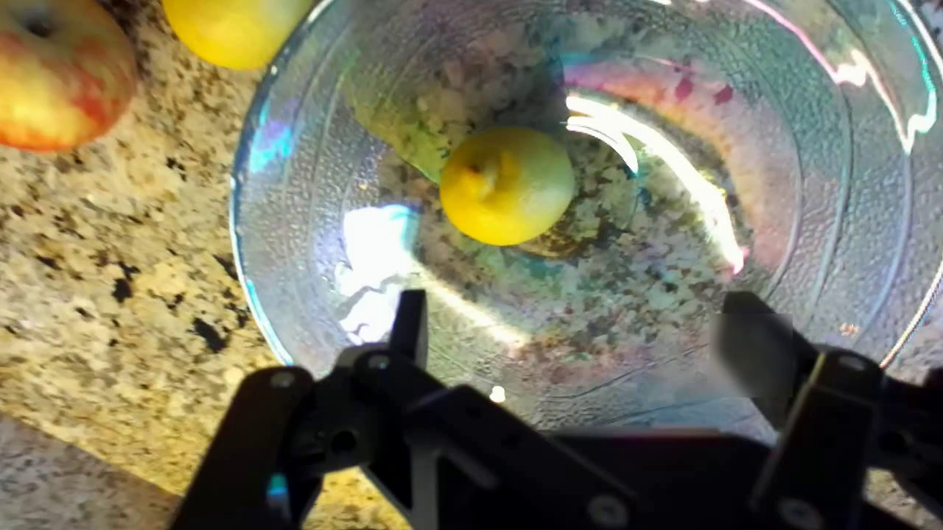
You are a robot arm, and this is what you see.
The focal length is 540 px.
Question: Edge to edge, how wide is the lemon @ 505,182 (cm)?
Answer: around 6.7 cm

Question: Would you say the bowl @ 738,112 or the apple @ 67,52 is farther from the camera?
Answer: the bowl

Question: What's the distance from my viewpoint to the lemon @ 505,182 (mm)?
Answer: around 253 mm

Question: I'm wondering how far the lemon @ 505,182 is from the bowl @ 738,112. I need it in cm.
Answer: around 13.4 cm

